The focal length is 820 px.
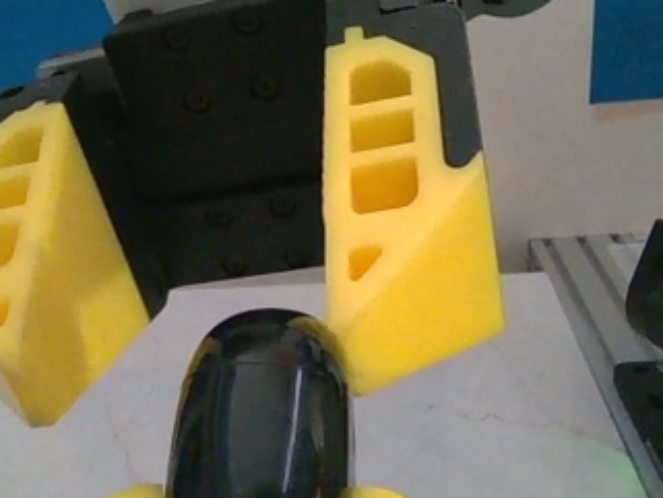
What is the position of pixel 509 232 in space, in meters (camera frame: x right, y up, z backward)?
(0.161, 0.015, -0.765)

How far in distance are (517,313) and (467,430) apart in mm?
150

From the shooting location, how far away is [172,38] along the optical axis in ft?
0.56

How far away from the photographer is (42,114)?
156 mm

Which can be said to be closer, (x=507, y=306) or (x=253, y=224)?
(x=253, y=224)

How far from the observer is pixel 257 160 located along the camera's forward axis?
18.8 centimetres

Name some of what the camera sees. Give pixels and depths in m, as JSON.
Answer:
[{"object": "case", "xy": [257, 468], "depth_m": 0.080}]

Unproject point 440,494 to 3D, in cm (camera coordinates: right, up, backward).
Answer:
(6.2, -14.2, -47.9)

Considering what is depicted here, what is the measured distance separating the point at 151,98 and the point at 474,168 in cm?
8.4

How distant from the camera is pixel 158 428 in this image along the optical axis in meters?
0.55

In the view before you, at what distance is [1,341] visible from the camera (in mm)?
126

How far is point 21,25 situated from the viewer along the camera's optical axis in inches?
27.21

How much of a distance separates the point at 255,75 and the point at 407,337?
0.08 metres

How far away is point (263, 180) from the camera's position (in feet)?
0.63

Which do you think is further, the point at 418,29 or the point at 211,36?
the point at 211,36

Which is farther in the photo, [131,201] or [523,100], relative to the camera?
[523,100]

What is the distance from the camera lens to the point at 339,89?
0.14 metres
